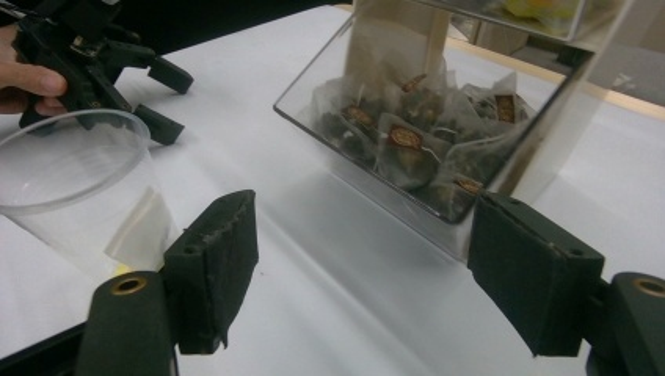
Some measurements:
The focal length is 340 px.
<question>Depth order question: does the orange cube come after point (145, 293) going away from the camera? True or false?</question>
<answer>Can't see any orange cube.</answer>
<question>Find the cup. Give the pixel, then the depth in m.</question>
<answer>(71, 180), 0.171 m</answer>
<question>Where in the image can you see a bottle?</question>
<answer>Not in view.</answer>
